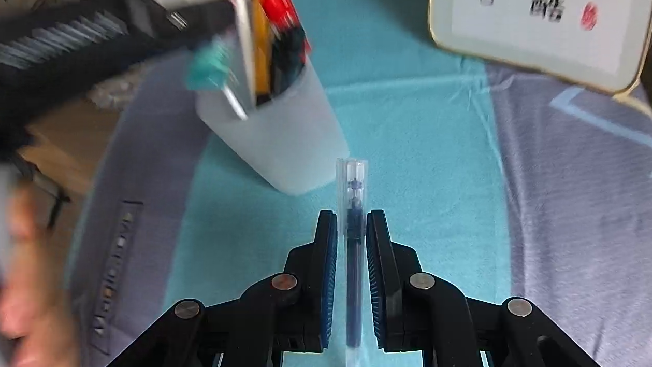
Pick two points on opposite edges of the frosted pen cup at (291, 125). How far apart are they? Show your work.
Actual size ≈ 6.3 cm
Endpoints: (233, 149), (332, 110)
Size in pixels = √((332 − 233)² + (149 − 110)²) = 106 px
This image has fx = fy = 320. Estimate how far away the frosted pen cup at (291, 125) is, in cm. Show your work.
Depth = focal length × actual size ÷ size in pixels = 320 × 6.3 ÷ 106 = 19.0 cm
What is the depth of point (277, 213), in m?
0.23
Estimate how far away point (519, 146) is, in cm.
20.5
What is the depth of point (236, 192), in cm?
24.4
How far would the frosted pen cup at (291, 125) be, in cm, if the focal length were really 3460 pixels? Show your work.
Depth = focal length × actual size ÷ size in pixels = 3460 × 6.3 ÷ 106 = 205.6 cm
